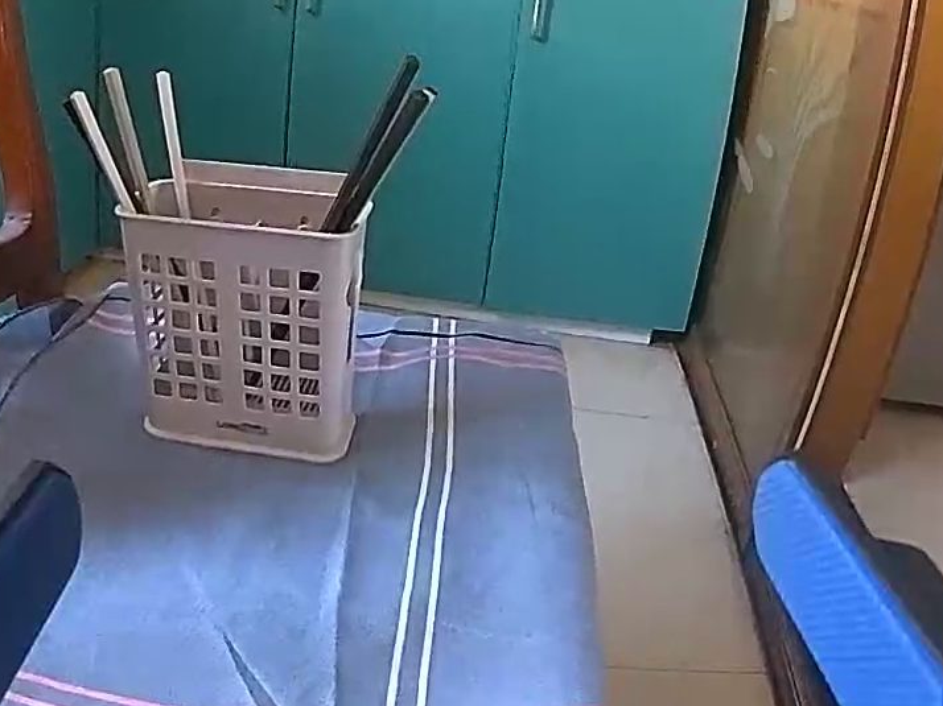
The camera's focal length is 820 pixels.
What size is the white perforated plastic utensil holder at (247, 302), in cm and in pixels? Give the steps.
Real size ≈ 18.3 cm
Edge pixels: (230, 447), (245, 165)
Apparent size = √((245 − 230)² + (447 − 165)²) = 282 px
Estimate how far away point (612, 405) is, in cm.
142.8
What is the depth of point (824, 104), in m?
1.070
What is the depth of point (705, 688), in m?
0.833
